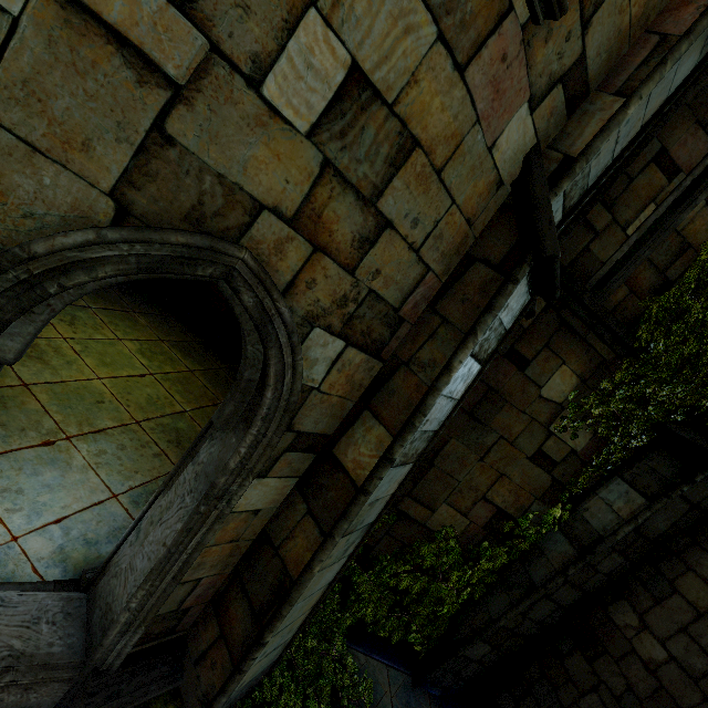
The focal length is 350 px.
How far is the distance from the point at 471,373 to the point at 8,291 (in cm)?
320

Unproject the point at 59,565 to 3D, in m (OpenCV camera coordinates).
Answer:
(-3.13, 2.25, 3.76)

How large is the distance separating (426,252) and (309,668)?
16.7 ft

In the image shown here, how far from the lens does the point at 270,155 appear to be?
185 centimetres

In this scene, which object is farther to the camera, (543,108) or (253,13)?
(543,108)

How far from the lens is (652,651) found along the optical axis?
427cm

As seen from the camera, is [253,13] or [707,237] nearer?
[253,13]

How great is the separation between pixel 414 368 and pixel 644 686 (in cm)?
484

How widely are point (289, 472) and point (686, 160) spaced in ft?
19.2

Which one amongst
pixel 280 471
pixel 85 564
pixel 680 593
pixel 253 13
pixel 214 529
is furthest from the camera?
pixel 680 593

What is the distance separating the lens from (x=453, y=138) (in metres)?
2.29

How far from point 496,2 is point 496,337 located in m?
2.26

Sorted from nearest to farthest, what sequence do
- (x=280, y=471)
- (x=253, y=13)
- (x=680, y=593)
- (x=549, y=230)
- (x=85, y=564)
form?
(x=253, y=13) → (x=549, y=230) → (x=280, y=471) → (x=85, y=564) → (x=680, y=593)

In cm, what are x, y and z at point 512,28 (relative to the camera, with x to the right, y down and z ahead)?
(94, -193, 210)

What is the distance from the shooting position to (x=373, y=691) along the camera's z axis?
15.1 feet

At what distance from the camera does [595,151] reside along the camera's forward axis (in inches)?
105

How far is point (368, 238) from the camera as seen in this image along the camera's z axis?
2.33 m

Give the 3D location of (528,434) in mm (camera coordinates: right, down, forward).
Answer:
(2511, 1156, 5102)

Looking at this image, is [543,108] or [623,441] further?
[623,441]

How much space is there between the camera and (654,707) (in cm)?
397

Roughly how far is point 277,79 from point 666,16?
9.99ft

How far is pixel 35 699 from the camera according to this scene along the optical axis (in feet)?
9.76

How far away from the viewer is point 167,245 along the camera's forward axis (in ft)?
5.92
